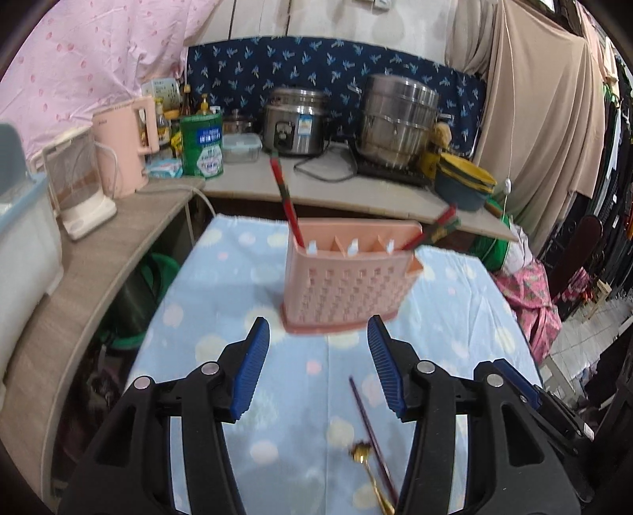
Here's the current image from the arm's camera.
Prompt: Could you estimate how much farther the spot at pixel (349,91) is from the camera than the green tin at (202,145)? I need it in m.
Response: 0.345

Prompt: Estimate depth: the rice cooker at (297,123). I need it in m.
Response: 0.746

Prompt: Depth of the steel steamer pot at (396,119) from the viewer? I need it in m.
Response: 0.656

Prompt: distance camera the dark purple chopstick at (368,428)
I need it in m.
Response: 0.231

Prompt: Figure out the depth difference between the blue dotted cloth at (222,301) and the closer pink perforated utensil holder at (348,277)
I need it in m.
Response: 0.073

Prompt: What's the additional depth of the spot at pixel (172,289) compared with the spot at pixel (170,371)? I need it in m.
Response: 0.100

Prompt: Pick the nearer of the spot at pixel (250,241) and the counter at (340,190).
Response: spot at pixel (250,241)

